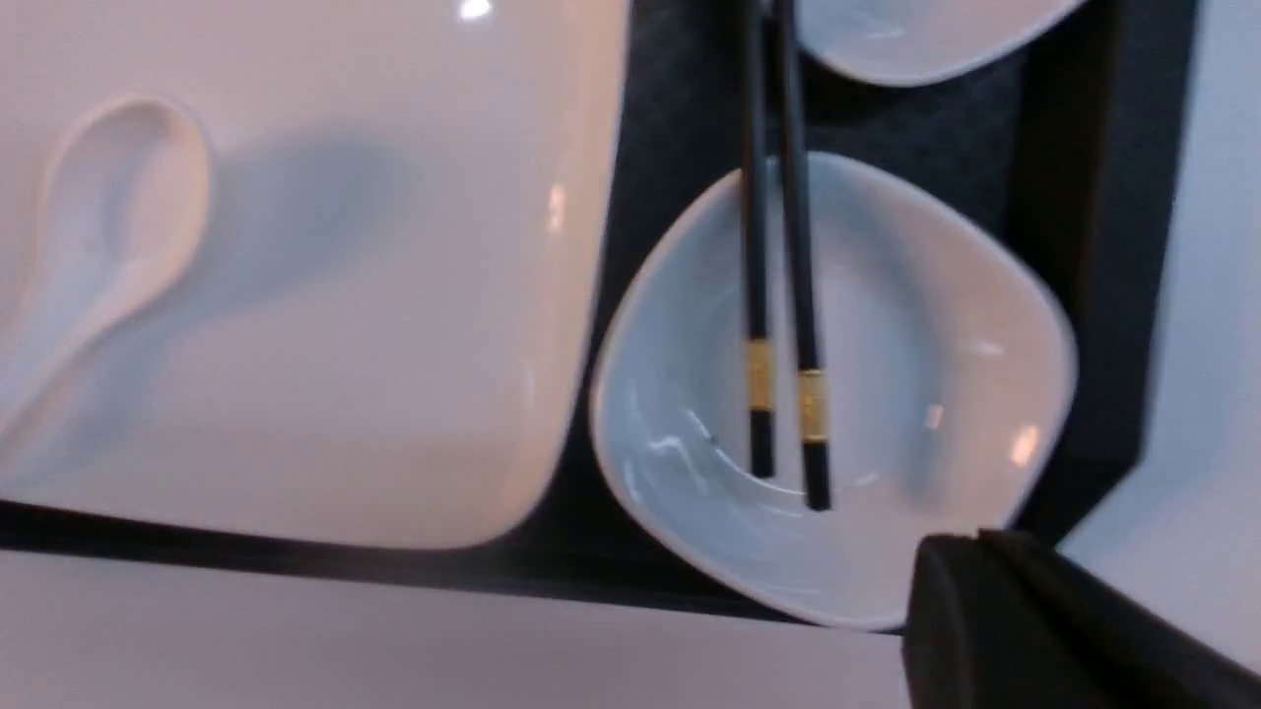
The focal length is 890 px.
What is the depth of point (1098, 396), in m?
0.262
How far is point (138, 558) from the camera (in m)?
0.285
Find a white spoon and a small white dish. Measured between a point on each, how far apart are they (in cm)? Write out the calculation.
White spoon: at (129, 173), depth ≈ 26.0 cm
Small white dish: at (948, 338), depth ≈ 27.8 cm
Difference in the image plane ≈ 24.8 cm
Depth difference = 27.8 - 26.0 = 1.8 cm
Total distance = √(difference in the image plane² + depth difference²) = √(24.8² + 1.8²) = 24.9 cm
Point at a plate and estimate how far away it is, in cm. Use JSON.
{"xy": [330, 402], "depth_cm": 27.7}
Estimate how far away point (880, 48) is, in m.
0.259
